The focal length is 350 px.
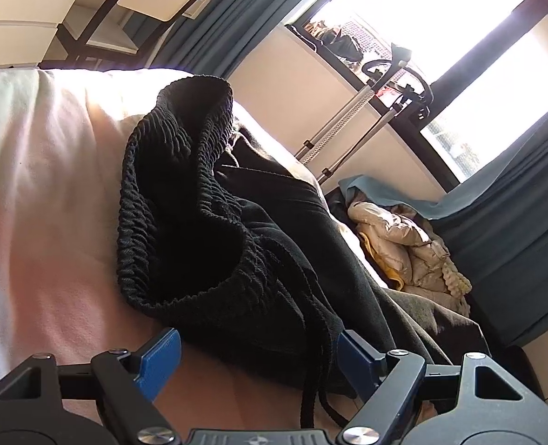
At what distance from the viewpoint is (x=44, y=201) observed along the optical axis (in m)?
0.212

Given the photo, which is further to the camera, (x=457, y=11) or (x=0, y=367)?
(x=457, y=11)

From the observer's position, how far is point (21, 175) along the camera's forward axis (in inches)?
8.13

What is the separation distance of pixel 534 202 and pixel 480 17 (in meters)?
1.055

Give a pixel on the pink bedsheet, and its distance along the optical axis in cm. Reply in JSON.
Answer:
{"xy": [6, 220], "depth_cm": 18.0}

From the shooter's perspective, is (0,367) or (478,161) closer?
(0,367)

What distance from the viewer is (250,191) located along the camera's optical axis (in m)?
0.370

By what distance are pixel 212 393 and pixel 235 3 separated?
1.803 meters

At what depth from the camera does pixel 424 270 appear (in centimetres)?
131.5

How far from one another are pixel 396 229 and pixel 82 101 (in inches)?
45.73

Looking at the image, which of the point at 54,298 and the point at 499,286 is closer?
the point at 54,298

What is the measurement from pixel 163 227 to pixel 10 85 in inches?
8.00

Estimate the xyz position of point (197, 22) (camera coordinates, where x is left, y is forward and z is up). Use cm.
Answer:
(37.9, 157.7, 105.3)

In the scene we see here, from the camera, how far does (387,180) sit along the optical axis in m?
1.739

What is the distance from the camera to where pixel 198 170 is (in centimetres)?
29.6

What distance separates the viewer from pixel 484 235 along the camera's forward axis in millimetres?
1617

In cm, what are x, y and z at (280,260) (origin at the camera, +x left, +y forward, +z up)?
(-0.5, 26.2, -2.8)

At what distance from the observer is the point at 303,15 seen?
1.676 metres
